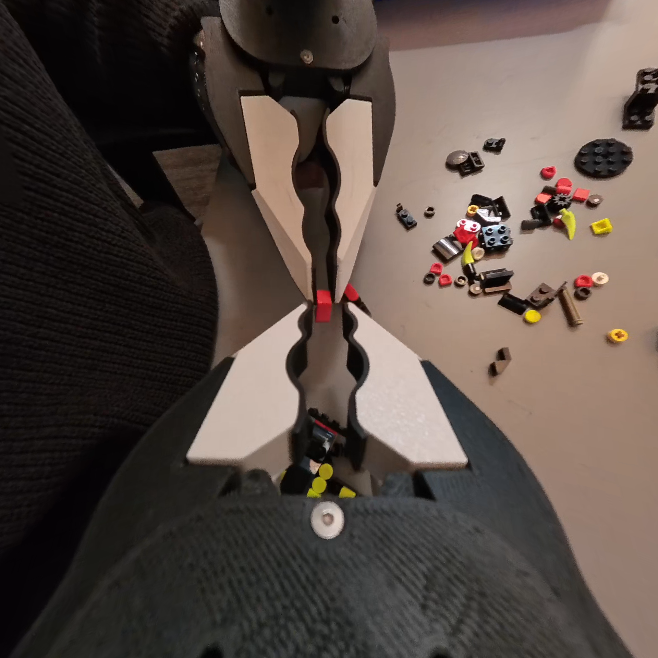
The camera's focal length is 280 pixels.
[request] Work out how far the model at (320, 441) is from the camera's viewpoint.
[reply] The model at (320, 441) sits about 162 mm away.
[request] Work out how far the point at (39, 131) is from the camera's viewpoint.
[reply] The point at (39, 131) sits about 141 mm away.
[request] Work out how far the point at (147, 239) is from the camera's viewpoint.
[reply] The point at (147, 239) sits about 222 mm away.
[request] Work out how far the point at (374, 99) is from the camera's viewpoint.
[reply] The point at (374, 99) sits about 141 mm away.
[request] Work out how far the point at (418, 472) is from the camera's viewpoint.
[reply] The point at (418, 472) sits about 63 mm away.
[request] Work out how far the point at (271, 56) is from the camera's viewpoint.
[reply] The point at (271, 56) sits about 125 mm away.
